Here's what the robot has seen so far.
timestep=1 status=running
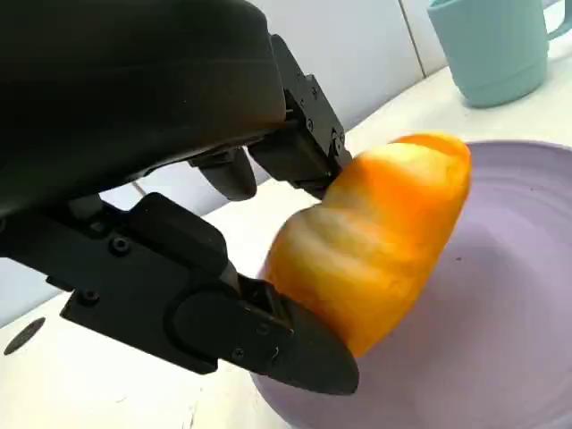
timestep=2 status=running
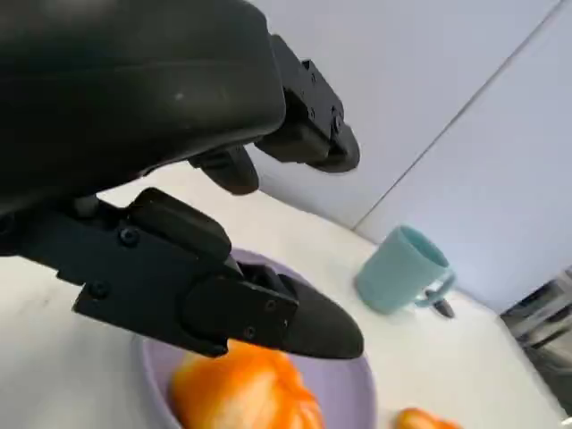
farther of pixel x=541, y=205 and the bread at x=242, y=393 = pixel x=541, y=205
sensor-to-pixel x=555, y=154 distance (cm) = 51
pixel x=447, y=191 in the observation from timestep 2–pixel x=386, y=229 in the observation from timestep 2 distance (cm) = 12
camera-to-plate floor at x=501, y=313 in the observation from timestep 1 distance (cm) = 16
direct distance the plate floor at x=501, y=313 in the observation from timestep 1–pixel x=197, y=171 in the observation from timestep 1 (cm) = 42
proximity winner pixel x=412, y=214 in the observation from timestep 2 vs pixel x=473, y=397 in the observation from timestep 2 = pixel x=473, y=397 in the observation from timestep 2
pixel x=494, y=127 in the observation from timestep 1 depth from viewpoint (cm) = 30
